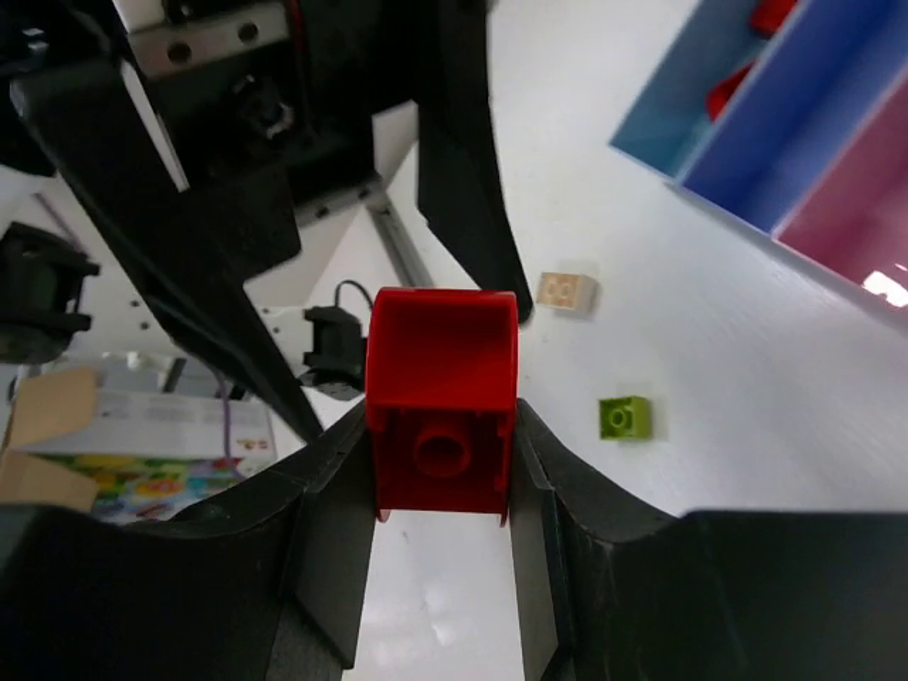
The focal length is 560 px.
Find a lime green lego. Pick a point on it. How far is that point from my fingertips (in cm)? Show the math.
Where the fingertips would meet: pixel (444, 408), depth ≈ 14.9 cm
Lime green lego: pixel (626, 417), depth ≈ 41.1 cm
Ahead = object depth − fingertip depth = 41.1 − 14.9 = 26.2 cm
Right of the fingertips ≈ 12.4 cm
Down from the fingertips ≈ 4.1 cm
Straight-line distance = √(ahead² + right² + down²) = √(26.2² + 12.4² + 4.1²) = 29.3 cm
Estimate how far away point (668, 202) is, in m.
0.44
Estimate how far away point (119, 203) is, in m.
0.14
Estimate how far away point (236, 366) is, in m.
0.18
